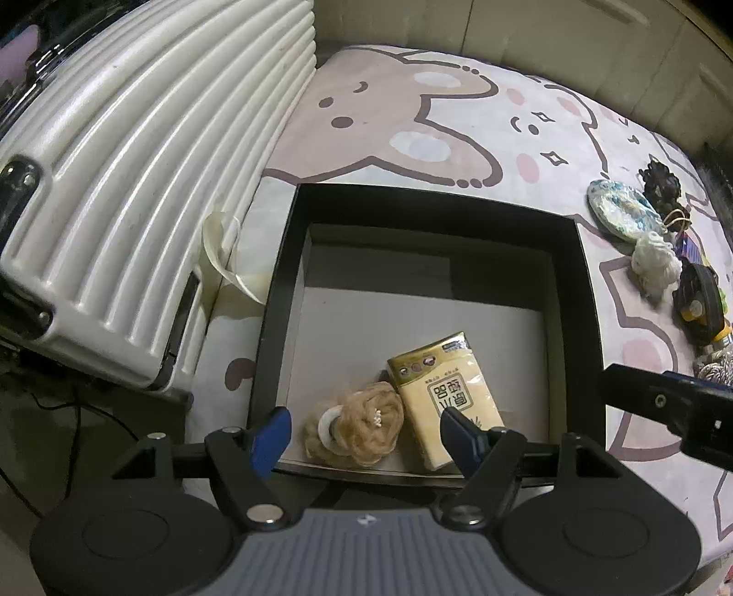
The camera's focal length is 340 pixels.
Question: Find the distance between the surface at <544, 546> and the camera. Reply in plain English.
Answer: The surface at <544, 546> lies at roughly 4.6 cm from the camera.

Question: Which one is less deep in the scene, the surface at <324, 393> or the surface at <612, 229>? Reply in plain English.
Answer: Looking at the surface at <324, 393> and the surface at <612, 229>, the camera sits closer to the surface at <324, 393>.

Question: In this image, is the surface at <220, 410> over 50 cm away from the camera? Answer yes or no.
Answer: no

Question: Which one is more distant from the lens: the surface at <418, 53> or the surface at <235, 277>? Reply in plain English.
Answer: In this photo, of the surface at <418, 53> and the surface at <235, 277>, the more distant one is the surface at <418, 53>.

Question: What distance separates the surface at <624, 490> from the camera? Reply in plain English.
Answer: The camera's distance to the surface at <624, 490> comes out to 5.6 cm.

